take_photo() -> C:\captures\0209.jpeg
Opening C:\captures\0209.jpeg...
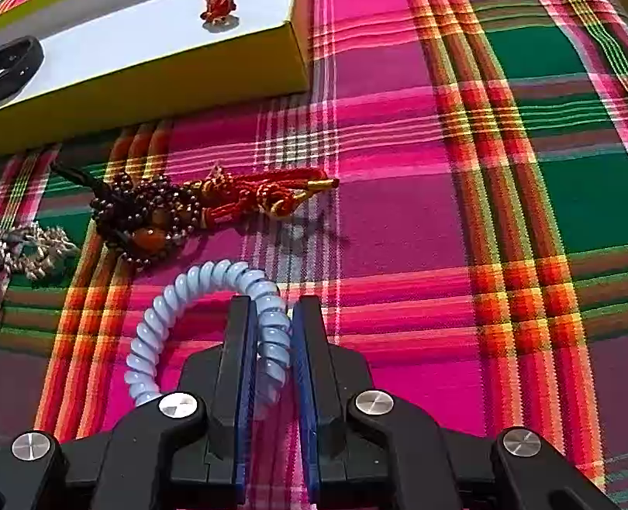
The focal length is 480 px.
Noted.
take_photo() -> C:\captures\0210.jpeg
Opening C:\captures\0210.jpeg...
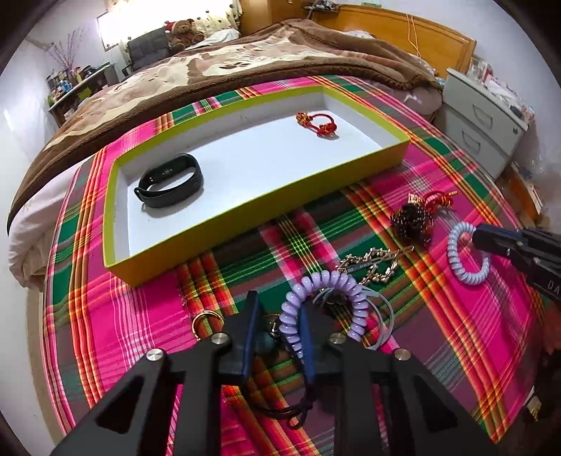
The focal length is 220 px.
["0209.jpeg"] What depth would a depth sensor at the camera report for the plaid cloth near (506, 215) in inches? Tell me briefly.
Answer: Around 5.6 inches.
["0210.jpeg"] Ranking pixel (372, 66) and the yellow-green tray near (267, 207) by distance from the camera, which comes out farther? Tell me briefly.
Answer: Pixel (372, 66) is farther.
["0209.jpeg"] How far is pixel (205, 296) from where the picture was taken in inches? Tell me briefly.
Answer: Looks like 5.9 inches.
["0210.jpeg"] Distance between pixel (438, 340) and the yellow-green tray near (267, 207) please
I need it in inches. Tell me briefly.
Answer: Roughly 6.0 inches in a straight line.
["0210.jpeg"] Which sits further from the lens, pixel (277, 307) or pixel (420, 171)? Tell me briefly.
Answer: Probably pixel (420, 171).
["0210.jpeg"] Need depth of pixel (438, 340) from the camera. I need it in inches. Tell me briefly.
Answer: Around 4.2 inches.
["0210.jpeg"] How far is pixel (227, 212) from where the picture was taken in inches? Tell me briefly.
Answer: Looks like 4.9 inches.
